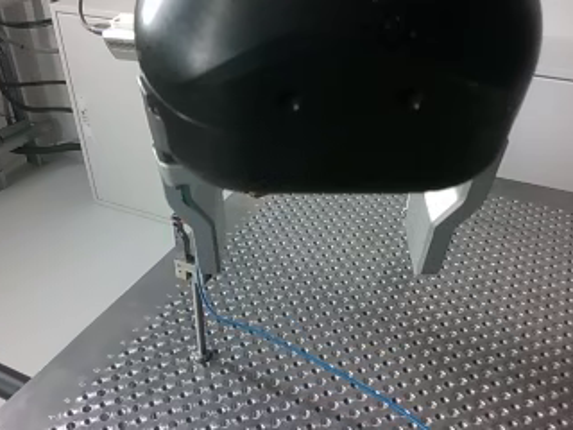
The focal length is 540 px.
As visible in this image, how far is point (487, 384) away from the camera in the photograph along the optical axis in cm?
52.1

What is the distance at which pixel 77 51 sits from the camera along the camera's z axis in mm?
1702

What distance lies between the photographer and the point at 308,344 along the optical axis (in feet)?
1.836

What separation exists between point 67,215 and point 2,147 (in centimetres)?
38.7

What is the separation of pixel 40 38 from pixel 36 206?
615 millimetres

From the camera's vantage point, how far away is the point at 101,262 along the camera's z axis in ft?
5.780

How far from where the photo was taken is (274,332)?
574mm

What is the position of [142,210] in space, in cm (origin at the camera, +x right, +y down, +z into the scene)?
(-52.3, -1.6, 196.4)

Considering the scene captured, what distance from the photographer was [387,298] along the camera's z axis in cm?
62.1

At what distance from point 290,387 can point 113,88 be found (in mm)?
1441

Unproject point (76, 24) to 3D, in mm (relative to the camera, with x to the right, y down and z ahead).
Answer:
(-635, -575, 1649)

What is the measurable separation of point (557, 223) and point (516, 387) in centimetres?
32.4

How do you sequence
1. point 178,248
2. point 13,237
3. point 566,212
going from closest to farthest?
point 178,248
point 566,212
point 13,237

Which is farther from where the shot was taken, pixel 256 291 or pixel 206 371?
pixel 256 291

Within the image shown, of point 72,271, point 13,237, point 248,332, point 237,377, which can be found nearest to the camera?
point 237,377

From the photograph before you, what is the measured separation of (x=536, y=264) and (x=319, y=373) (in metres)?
0.327

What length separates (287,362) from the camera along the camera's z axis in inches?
21.23

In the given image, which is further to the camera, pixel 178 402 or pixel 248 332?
pixel 248 332

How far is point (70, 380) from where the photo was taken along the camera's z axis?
1.700 ft

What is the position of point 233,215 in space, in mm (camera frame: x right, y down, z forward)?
(-74, 1, 763)

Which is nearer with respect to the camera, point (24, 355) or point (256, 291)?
point (256, 291)

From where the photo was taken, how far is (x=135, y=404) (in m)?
0.496

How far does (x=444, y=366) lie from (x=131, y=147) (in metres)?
1.496
